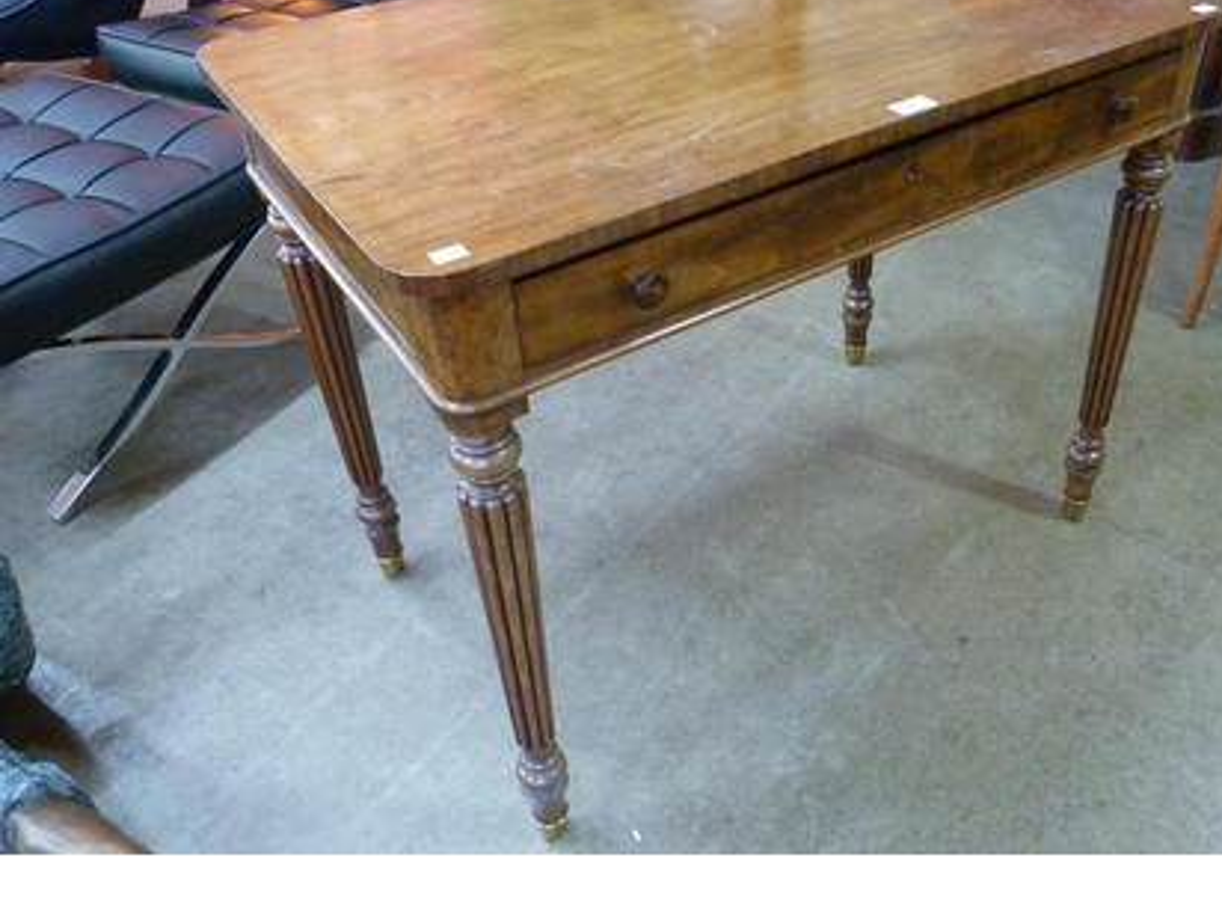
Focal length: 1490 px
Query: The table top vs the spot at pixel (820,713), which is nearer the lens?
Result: the table top
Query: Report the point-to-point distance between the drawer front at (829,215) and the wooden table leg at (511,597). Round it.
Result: 0.5 metres
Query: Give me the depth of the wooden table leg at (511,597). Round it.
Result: 1.5 metres
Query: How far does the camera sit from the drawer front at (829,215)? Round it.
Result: 1.4 metres
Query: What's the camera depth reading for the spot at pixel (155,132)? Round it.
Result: 2.2 metres
